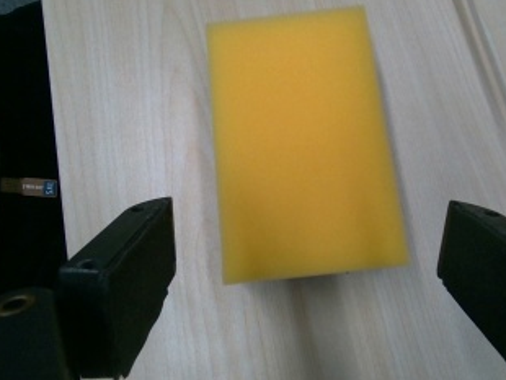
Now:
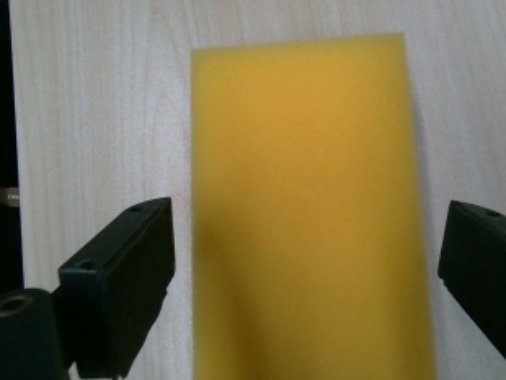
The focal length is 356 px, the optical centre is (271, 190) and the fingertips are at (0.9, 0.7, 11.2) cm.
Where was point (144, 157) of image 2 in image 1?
[165, 142]
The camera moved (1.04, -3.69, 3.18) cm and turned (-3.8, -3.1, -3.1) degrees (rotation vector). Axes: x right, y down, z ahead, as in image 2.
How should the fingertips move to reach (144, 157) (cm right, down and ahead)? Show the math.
Match in image 1: (165, 142)
Lens distortion: small
Corrected for the turn = (165, 142) rotated by (3.8, 3.1, 3.1) degrees = (188, 113)
Shift in x = 188 - 144 = 44 px
Pixels from centre = 188 - 271 = -83 px
Depth = (focal length * move right - pixels from centre * move ahead) / shift = (356 * 1.04 - (-83) * 3.18) / 44 = (370.24 - (-263.94)) / 44 = 634.18 / 44 = 14.4 cm
Right of the camera = (x - centre x) * depth / focal length = (144 - 271) * 14.4 / 356 = -5.1 cm
Down from the camera = (y - centre y) * depth / focal length = (157 - 190) * 14.4 / 356 = -1.3 cm
From the fingertips = (right, down, depth) - fingertips = (-5.1, -1.3, 14.4) - (0.9, 0.7, 11.2) = (-6.0, -2.0, 3.2) cm
If I closed now, would that point be between the fingertips? no
